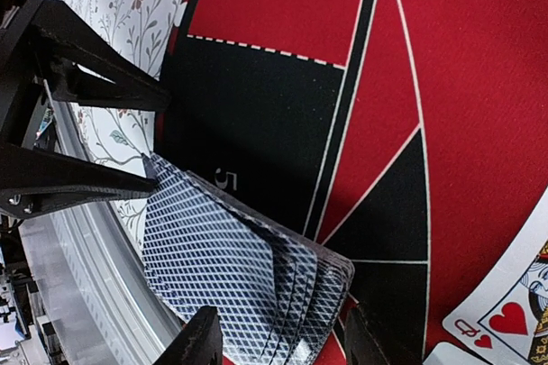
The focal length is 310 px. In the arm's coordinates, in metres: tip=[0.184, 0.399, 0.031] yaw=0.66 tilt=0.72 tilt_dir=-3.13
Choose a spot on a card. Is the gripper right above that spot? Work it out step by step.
Card: pixel (510, 321)
Where the gripper would land: (283, 318)
Offset right in the image ≈ 0.072 m
Offset up in the image ≈ 0.003 m
Image right, in the arm's axes = (cos(yaw), sin(yaw)) = (cos(0.66), sin(0.66)) = (0.790, 0.613)
Image up, in the arm's axes = (-sin(yaw), cos(yaw)) = (-0.613, 0.790)
Move = offset right · image right + offset up · image up = 0.072 · (0.790, 0.613) + 0.003 · (-0.613, 0.790) = (0.055, 0.047) m
Target = tip + move = (0.184, 0.399) + (0.055, 0.047) = (0.239, 0.446) m
Distance to move = √(0.055² + 0.047²) = 0.072 m
Lined up (within 0.02 m)? 0.072 ≥ 0.02, so no
